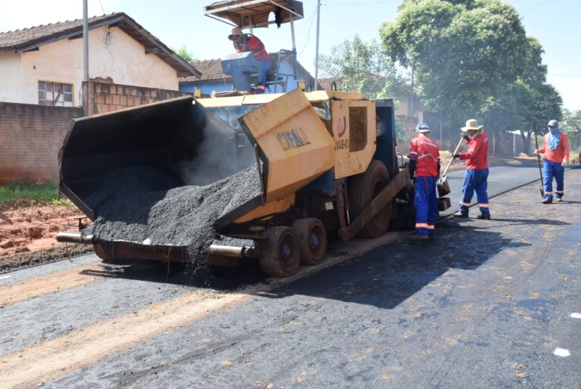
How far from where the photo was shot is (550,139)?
11160 mm

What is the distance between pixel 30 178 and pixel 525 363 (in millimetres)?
9834

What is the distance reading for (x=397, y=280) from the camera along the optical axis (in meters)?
5.50

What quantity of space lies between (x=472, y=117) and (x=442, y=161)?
5.58 m

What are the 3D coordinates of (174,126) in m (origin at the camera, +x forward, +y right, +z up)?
(6.65, -1.35, 0.79)

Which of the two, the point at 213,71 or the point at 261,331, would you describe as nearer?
the point at 261,331

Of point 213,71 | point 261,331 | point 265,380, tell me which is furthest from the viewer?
point 213,71

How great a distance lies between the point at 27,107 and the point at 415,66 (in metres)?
23.4

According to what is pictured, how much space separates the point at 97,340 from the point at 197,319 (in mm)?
753

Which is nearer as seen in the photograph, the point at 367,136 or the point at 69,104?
the point at 367,136

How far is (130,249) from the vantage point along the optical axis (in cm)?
552

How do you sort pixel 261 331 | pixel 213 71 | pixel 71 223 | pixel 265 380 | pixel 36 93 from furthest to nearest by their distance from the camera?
pixel 213 71 > pixel 36 93 > pixel 71 223 > pixel 261 331 > pixel 265 380

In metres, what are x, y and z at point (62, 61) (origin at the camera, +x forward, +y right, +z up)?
(15.06, -6.10, 3.55)

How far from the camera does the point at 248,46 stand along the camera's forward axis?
748cm

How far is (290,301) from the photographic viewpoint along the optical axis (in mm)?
4773

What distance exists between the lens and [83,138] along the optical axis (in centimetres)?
598

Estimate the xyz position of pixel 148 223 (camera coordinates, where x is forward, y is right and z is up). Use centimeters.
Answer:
(558, -138, -29)

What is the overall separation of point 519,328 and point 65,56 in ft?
46.3

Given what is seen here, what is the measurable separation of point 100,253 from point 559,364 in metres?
4.34

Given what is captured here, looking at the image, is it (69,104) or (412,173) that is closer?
(412,173)

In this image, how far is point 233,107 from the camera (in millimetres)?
6292

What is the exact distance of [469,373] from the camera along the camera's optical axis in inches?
137

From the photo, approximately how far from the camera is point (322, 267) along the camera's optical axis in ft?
19.6
